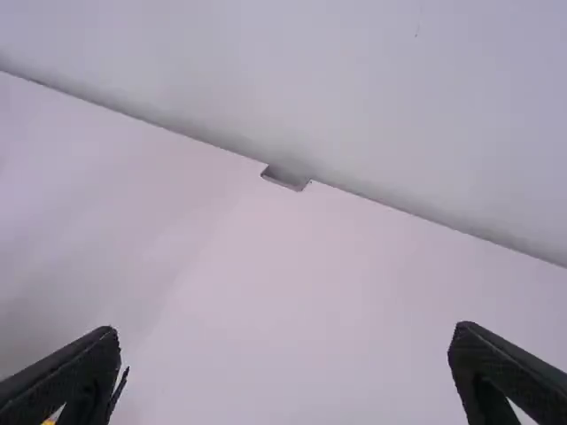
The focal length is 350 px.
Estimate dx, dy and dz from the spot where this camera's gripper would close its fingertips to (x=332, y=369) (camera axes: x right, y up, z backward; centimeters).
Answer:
(4.2, -10.0, -20.9)

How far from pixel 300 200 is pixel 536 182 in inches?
10.30

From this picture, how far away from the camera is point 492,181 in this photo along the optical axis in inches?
15.22

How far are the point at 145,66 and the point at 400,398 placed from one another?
547mm

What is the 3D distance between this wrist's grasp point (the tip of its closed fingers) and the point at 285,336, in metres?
0.242

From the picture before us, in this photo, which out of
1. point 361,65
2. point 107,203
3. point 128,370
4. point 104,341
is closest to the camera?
point 104,341

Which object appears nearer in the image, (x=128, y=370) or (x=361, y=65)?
(x=128, y=370)

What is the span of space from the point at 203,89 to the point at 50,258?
29.7cm

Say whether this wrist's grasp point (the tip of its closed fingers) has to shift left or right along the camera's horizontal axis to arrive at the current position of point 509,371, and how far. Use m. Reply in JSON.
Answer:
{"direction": "right", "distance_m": 0.045}

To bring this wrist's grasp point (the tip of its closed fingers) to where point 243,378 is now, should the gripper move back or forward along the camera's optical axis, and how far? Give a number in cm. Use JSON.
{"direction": "forward", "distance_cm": 20.2}

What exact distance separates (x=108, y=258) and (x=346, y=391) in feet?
0.924

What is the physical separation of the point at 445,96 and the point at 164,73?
393 mm

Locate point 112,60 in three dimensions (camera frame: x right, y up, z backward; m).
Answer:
(-0.276, 0.251, -0.553)

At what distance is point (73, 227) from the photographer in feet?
1.346

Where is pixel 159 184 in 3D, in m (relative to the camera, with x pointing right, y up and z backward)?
(-0.169, 0.043, -0.467)

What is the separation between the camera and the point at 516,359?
70 millimetres

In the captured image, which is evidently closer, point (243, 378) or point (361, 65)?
point (243, 378)

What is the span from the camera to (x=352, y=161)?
45.9 cm

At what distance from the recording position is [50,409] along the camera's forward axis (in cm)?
6.8

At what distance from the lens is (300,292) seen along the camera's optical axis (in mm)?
357

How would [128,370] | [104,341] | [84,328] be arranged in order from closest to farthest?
[104,341] < [128,370] < [84,328]

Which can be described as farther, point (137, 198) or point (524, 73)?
point (137, 198)

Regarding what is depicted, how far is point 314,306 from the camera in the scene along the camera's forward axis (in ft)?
1.137

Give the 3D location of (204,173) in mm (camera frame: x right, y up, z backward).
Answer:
(-112, 61, -486)

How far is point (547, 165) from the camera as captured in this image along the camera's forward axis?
0.349 metres

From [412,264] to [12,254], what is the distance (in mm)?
443

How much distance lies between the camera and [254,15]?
396 millimetres
